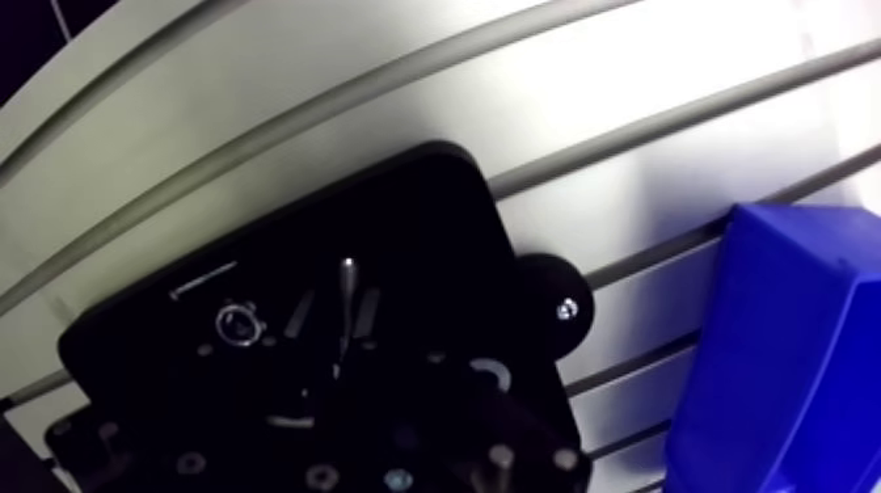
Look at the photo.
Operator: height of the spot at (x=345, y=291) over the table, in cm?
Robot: 1.5
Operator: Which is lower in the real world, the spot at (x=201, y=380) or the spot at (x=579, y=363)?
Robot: spot at (x=579, y=363)
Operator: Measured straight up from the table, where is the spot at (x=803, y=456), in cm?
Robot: 2.8
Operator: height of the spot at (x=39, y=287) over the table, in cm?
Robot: 0.0
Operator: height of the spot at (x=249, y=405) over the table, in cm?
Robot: 8.2
